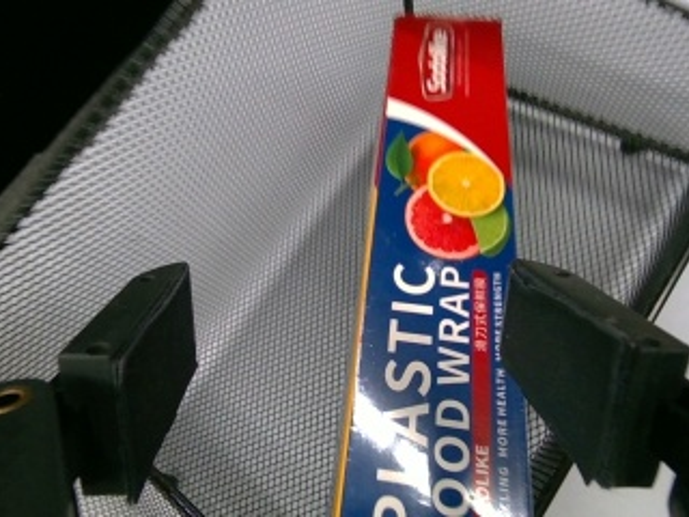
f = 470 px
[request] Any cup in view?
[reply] no
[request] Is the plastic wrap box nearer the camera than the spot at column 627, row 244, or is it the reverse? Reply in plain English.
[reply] Looks like the plastic wrap box.
